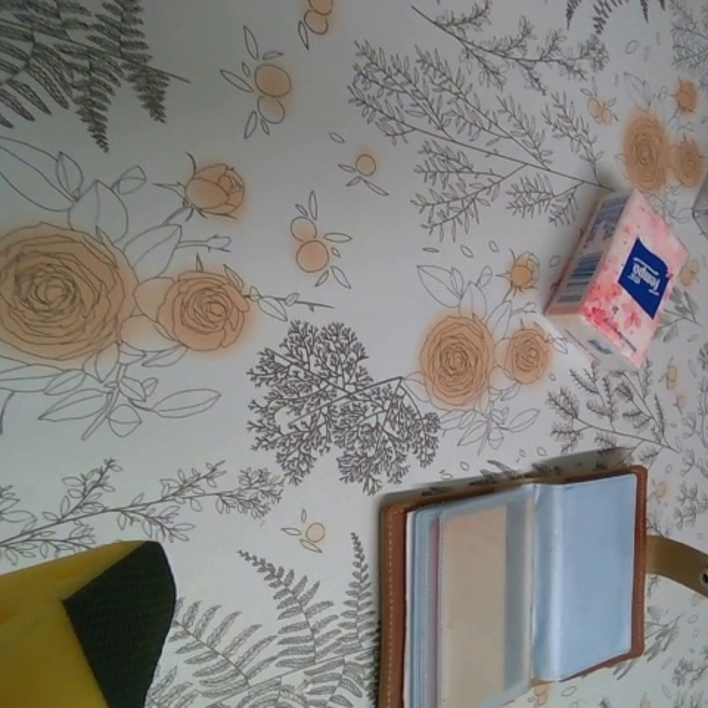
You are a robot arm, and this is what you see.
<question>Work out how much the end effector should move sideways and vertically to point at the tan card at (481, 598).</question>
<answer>right: 1.6 cm, then down: 13.1 cm</answer>
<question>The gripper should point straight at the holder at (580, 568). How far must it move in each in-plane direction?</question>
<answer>right: 6.7 cm, then down: 14.5 cm</answer>
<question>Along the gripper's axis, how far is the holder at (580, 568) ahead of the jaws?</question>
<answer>around 13.7 cm</answer>
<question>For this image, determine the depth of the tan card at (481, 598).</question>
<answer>around 24.7 cm</answer>
